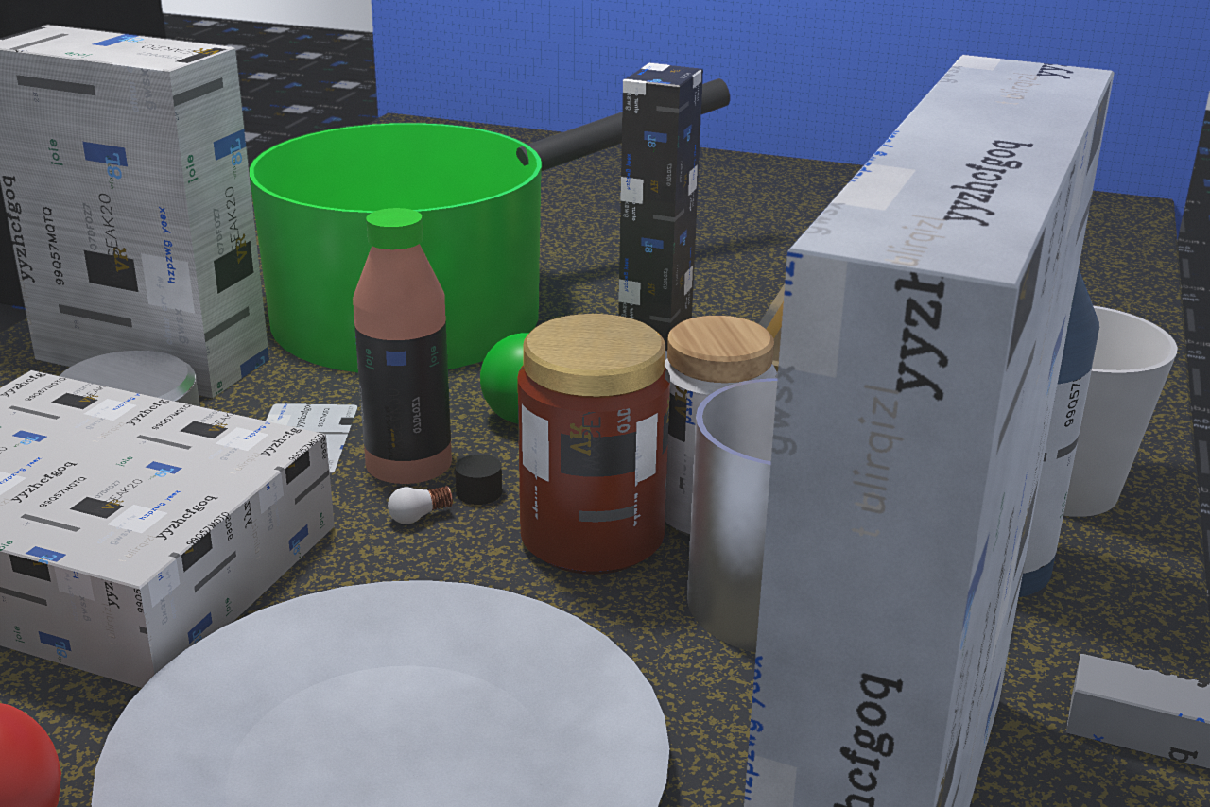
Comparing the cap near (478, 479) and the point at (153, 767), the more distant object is the cap near (478, 479).
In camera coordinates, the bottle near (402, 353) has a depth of seventy-six centimetres.
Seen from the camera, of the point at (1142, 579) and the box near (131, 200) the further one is the box near (131, 200).
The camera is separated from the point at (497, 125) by one hundred forty-five centimetres.
